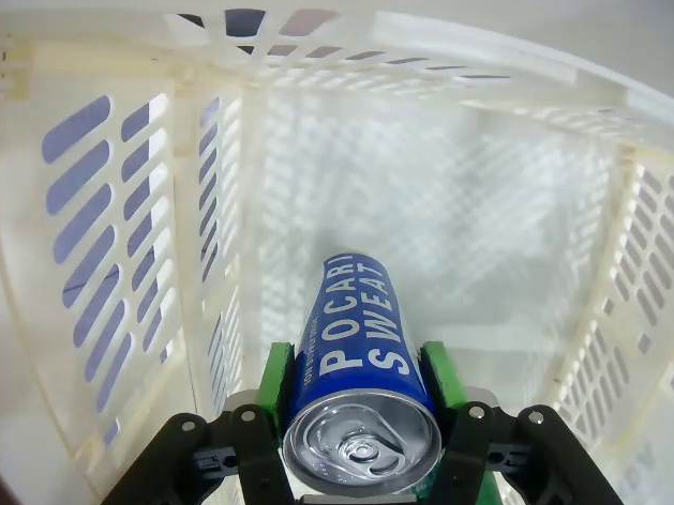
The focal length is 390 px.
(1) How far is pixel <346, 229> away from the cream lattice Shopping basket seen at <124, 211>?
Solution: 0.144 m.
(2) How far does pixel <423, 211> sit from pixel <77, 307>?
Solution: 0.182 m.
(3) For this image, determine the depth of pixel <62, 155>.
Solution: 0.063 m.
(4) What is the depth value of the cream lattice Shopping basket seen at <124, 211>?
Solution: 0.093 m.
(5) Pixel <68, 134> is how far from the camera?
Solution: 0.063 m.
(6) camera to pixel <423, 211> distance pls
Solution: 0.217 m.
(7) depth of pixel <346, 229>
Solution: 0.223 m.
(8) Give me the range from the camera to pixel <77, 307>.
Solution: 0.074 m.
